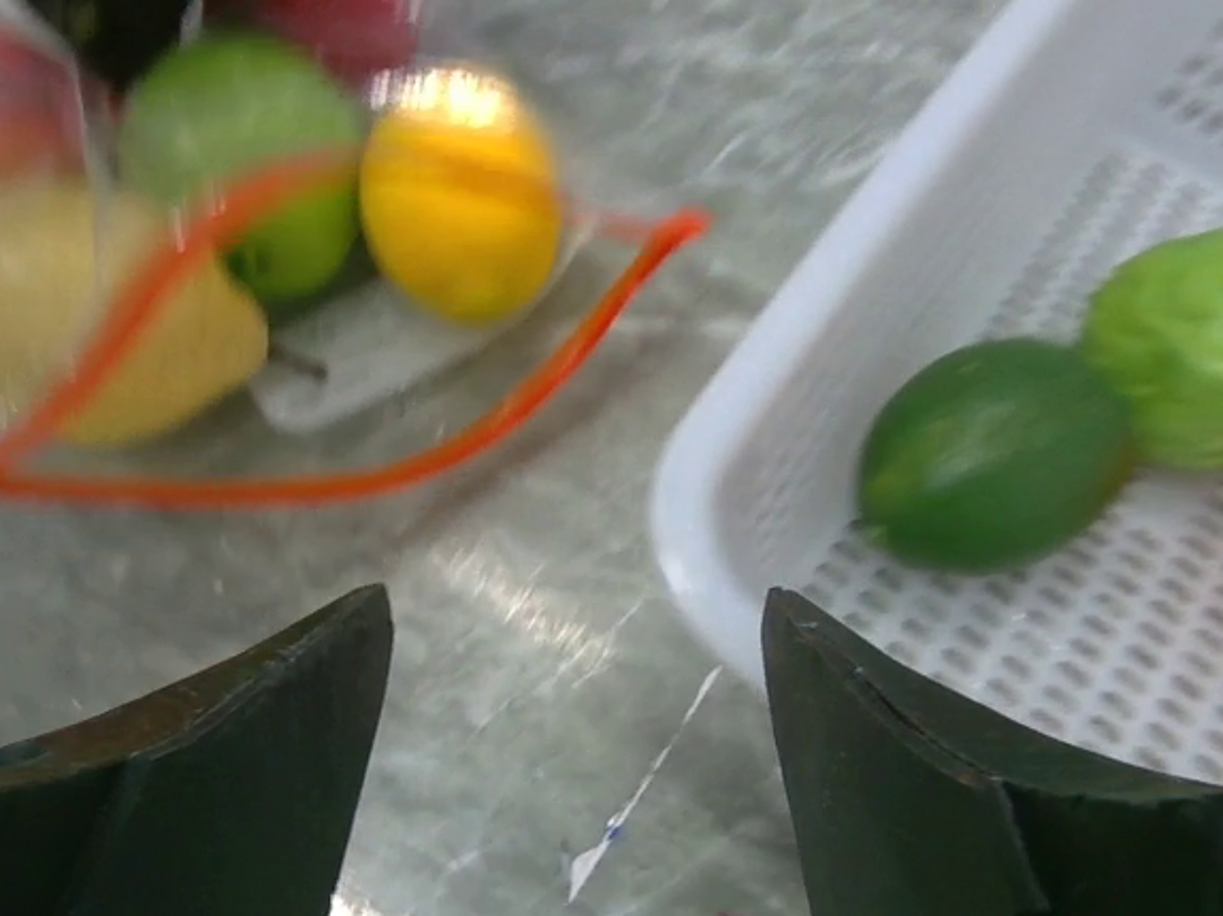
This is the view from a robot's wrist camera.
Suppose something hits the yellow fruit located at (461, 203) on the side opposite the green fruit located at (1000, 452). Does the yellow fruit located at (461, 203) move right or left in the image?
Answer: right
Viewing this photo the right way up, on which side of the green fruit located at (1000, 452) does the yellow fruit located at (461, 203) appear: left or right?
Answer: left
